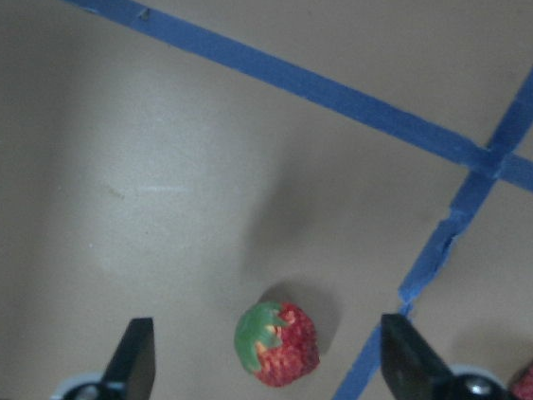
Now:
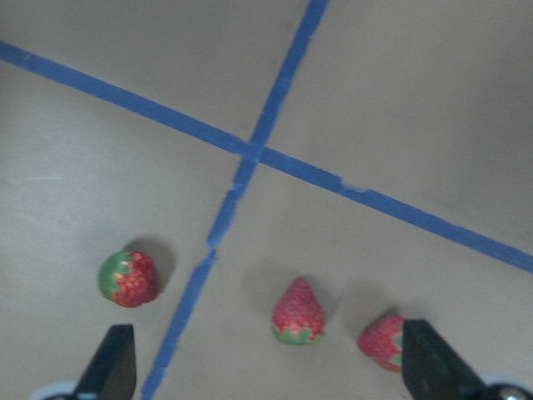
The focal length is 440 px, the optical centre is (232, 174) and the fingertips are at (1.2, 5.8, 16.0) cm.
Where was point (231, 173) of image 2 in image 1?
[450, 194]
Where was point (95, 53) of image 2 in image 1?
[241, 5]
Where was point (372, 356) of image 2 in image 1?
out of view
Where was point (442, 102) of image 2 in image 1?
out of view
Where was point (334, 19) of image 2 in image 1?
out of view
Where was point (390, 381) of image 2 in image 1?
out of view
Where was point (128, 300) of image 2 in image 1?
[273, 381]
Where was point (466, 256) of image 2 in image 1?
out of view
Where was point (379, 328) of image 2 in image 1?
out of view
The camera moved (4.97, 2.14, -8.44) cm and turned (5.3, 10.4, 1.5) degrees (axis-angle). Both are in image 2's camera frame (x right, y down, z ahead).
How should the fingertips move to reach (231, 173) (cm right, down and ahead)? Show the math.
Same point in image 1: (450, 194)
Lens distortion: small
With the camera's turn undone = (450, 194) rotated by (-5.3, -10.4, -1.5) degrees = (360, 228)
Shift in x = 360 - 231 = 129 px
Pixels from centre = 360 - 232 = 128 px
Depth = (focal length × move right - pixels from centre × move ahead) / shift = (440 × 4.97 - 128 × (-8.44)) / 129 = (2186.8 - (-1080.32)) / 129 = 3267.12 / 129 = 25.3 cm
Right of the camera = (x - centre x) × depth / focal length = (231 - 232) × 25.3 / 440 = -0.1 cm
Down from the camera = (y - centre y) × depth / focal length = (173 - 174) × 25.3 / 440 = -0.1 cm
From the fingertips = (right, down, depth) - fingertips = (-0.1, -0.1, 25.3) - (1.2, 5.8, 16.0) = (-1.3, -5.9, 9.3) cm
Between the fingers? no
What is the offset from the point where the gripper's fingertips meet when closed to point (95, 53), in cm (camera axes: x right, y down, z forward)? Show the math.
Same point in image 1: (241, 5)
Lens distortion: small
With the camera's turn undone = (241, 5) rotated by (-5.3, -10.4, -1.5) degrees = (158, 49)
Shift in x = 158 - 95 = 63 px
Pixels from centre = 158 - 232 = -74 px
Depth = (focal length × move right - pixels from centre × move ahead) / shift = (440 × 4.97 - (-74) × (-8.44)) / 63 = (2186.8 - 624.56) / 63 = 1562.24 / 63 = 24.8 cm
Right of the camera = (x - centre x) × depth / focal length = (95 - 232) × 24.8 / 440 = -7.7 cm
Down from the camera = (y - centre y) × depth / focal length = (53 - 174) × 24.8 / 440 = -6.8 cm
From the fingertips = (right, down, depth) - fingertips = (-7.7, -6.8, 24.8) - (1.2, 5.8, 16.0) = (-8.9, -12.6, 8.8) cm
Between the fingers? no
